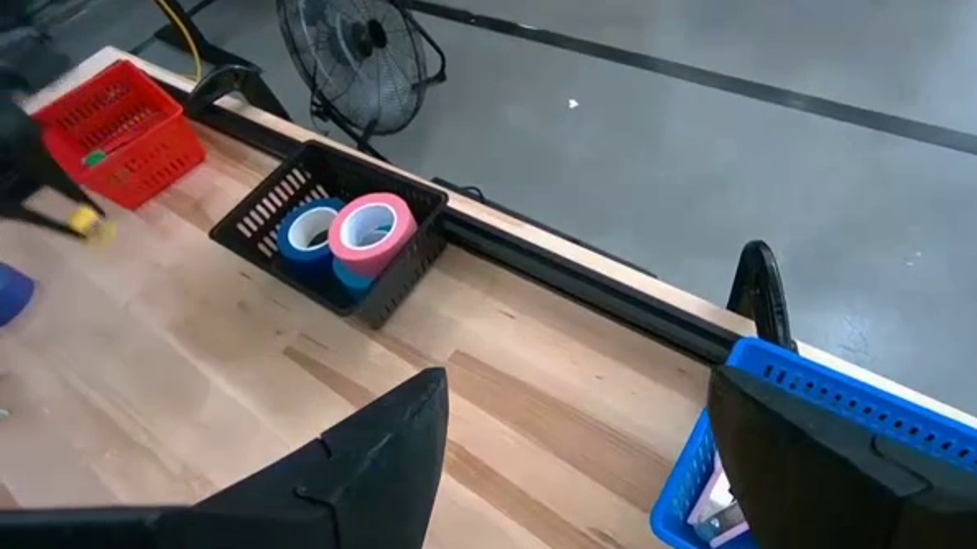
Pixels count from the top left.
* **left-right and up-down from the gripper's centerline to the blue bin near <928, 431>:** 17.9 cm right; 9.5 cm down
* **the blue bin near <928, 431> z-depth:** 25.4 cm
